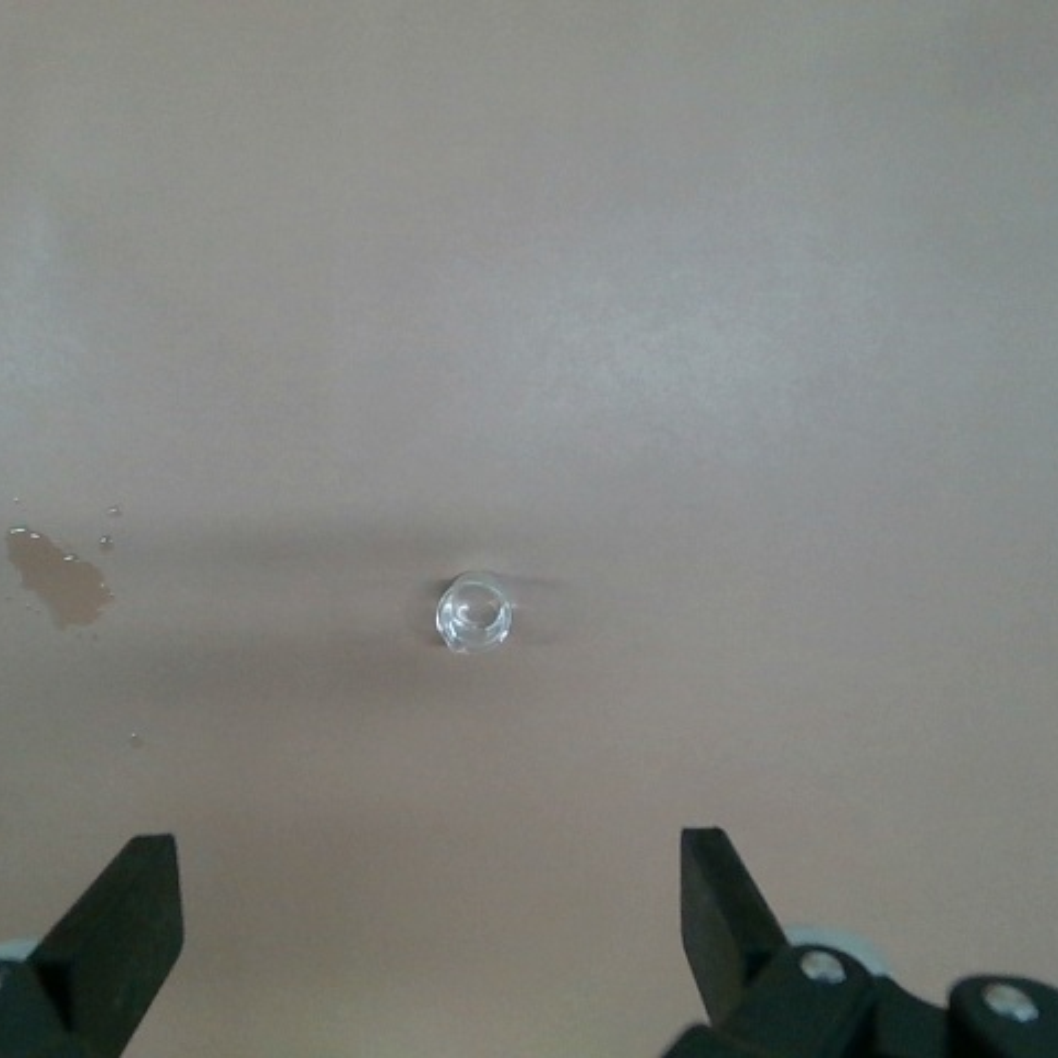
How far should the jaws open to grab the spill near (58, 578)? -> 4.5 centimeters
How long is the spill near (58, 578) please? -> 8.9 centimeters
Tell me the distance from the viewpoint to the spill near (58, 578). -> 64.2 centimeters
